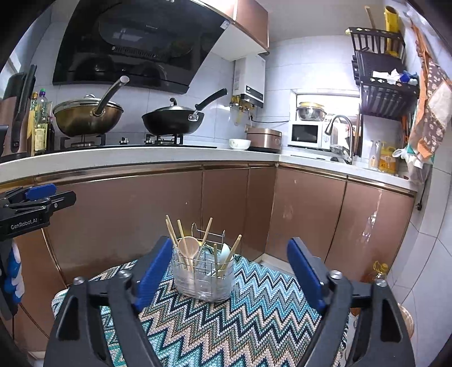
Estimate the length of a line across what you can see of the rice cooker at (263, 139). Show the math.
Physical size ≈ 31.3 cm
Endpoints: (246, 138), (281, 141)
Size in the image = √((281 - 246)² + (141 - 138)²) = 35 px
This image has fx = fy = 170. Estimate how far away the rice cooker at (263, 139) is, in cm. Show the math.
Depth = focal length × physical size / size in the image = 170 × 31.3 / 35 = 152.0 cm
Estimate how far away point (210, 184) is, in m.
0.68
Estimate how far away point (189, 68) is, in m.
0.86
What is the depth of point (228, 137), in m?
1.49
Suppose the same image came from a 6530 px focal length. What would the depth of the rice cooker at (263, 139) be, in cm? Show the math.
Depth = focal length × physical size / size in the image = 6530 × 31.3 / 35 = 5839.7 cm
